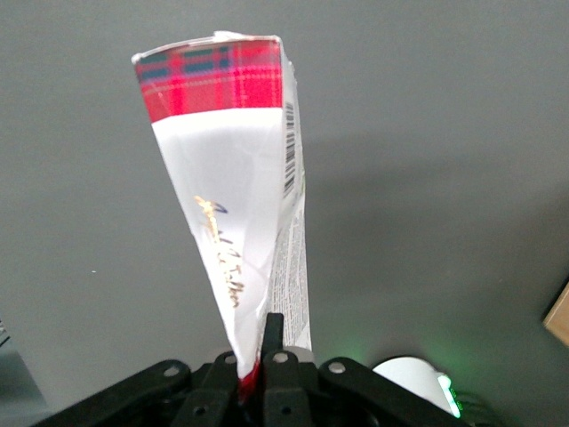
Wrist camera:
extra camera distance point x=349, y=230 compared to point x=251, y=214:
446 mm.
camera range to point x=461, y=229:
557 mm.
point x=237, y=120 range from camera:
98 mm.
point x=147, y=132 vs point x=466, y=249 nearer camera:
Point x=147, y=132.
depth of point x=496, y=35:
456 mm.
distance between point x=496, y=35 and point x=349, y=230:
332 mm.
